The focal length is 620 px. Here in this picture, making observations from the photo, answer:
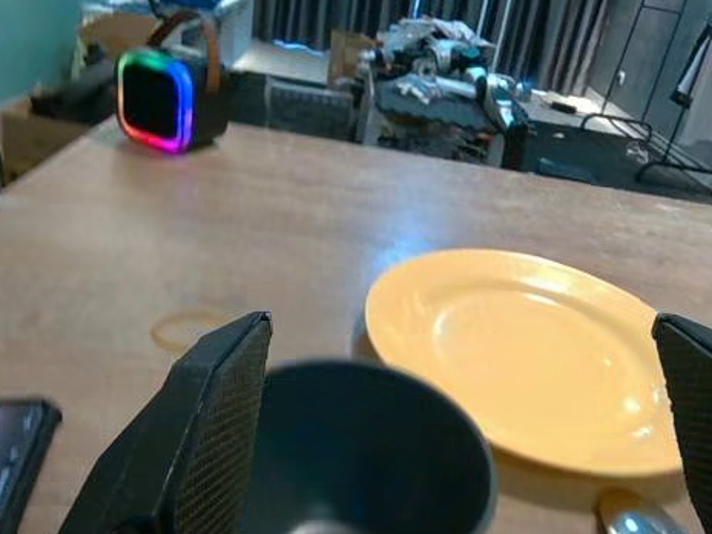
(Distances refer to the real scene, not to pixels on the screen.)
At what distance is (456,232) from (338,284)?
139 mm

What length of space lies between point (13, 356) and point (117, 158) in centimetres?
25.9

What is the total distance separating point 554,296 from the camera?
39.8 cm

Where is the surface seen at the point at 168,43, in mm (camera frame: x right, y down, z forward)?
(-166, -198, 554)

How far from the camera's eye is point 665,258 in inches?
19.68

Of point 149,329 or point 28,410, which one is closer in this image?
point 28,410

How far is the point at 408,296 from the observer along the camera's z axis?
14.34 inches

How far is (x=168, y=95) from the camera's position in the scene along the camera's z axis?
1.733 ft

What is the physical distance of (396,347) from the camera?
32.4 cm

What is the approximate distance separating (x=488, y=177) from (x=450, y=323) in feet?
1.023

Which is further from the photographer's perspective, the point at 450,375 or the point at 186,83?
the point at 186,83

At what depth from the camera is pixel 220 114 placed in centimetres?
56.4

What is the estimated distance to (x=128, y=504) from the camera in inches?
2.64

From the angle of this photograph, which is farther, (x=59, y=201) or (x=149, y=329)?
(x=59, y=201)

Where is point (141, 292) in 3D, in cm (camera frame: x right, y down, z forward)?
(-11.6, 1.4, 34.3)

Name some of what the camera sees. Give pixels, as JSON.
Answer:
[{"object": "cup", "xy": [350, 482]}]

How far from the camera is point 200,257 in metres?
0.388

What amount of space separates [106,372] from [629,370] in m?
0.267
